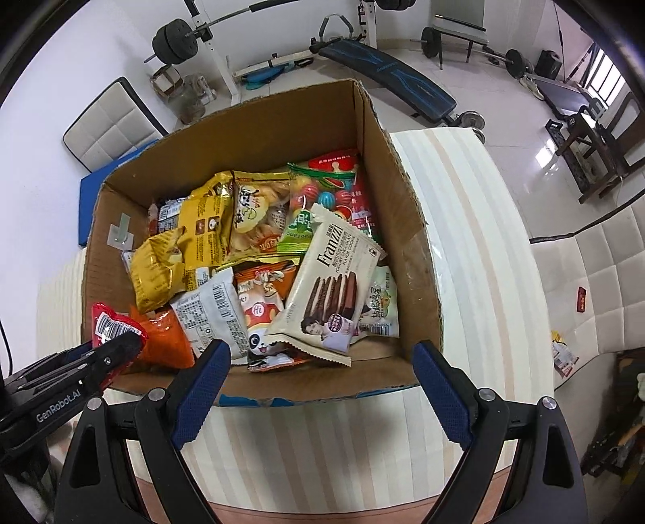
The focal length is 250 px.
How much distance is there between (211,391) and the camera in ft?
0.287

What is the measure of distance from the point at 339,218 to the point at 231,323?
14.0 centimetres

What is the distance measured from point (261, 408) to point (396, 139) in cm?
36.7

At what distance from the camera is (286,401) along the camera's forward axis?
12.6cm

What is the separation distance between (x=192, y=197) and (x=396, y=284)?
251 millimetres

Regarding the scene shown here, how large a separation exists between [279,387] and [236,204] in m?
0.170

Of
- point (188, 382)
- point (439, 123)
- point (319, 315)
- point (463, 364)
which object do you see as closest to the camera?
point (188, 382)

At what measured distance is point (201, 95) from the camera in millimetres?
1321

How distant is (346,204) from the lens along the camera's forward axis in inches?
8.96

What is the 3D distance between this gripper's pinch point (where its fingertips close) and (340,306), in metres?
0.062

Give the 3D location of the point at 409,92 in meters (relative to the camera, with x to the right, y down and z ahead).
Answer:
(0.466, -0.949, 0.997)

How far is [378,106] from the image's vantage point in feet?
3.797

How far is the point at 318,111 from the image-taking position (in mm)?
209

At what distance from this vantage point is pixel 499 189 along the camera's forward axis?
0.805 ft

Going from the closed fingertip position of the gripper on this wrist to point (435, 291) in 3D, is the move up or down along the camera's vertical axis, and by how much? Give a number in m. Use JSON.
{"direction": "up", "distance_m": 0.026}

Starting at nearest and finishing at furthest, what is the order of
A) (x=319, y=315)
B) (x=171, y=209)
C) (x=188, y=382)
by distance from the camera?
(x=188, y=382) → (x=319, y=315) → (x=171, y=209)

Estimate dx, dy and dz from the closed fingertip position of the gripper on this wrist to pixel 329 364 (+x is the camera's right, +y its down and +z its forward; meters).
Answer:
(0.006, 0.046, 0.085)

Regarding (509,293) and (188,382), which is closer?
(188,382)

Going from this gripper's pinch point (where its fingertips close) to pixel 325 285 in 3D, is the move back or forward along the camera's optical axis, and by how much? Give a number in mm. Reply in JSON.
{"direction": "forward", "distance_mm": 57}

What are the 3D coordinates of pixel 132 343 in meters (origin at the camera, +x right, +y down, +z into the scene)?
(-0.134, 0.050, 0.134)

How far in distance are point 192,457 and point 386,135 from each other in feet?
1.371

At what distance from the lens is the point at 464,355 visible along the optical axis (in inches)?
8.50

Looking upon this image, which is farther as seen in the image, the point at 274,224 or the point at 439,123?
the point at 439,123

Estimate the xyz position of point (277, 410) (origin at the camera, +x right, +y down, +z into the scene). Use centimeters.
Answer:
(-4.6, 14.6, 23.4)

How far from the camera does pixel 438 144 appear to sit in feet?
0.896

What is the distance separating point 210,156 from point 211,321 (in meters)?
0.182

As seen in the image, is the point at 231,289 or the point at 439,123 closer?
the point at 231,289
